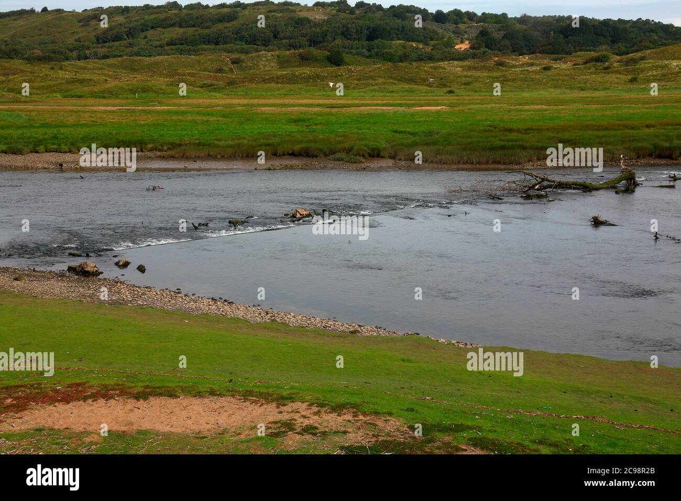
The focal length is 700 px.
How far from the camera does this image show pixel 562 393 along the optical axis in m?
13.8

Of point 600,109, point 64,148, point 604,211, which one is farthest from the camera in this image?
point 600,109

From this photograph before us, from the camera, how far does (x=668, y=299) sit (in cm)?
2227

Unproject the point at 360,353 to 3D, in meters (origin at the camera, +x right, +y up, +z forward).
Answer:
(0.47, -2.40, 16.34)

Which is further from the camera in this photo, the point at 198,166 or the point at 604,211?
the point at 198,166

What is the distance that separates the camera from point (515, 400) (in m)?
13.0

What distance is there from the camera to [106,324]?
17641 mm

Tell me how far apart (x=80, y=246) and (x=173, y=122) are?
48.5m

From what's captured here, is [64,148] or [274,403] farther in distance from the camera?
[64,148]

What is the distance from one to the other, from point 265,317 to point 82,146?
161 ft

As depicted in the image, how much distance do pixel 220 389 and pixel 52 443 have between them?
3443 millimetres

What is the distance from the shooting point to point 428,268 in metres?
26.5

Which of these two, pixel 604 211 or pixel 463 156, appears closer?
pixel 604 211

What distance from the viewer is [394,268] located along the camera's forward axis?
1049 inches

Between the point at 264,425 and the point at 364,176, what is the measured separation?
140 feet

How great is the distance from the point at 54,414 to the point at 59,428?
2.09ft

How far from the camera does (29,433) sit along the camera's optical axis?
1004 cm

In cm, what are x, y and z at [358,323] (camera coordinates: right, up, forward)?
(50, -210, 2011)

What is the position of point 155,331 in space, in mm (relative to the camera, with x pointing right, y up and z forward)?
(-4537, -1983, 17156)

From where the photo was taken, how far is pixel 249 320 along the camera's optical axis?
63.9 feet

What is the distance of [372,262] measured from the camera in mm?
27547

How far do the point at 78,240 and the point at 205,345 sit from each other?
1746cm
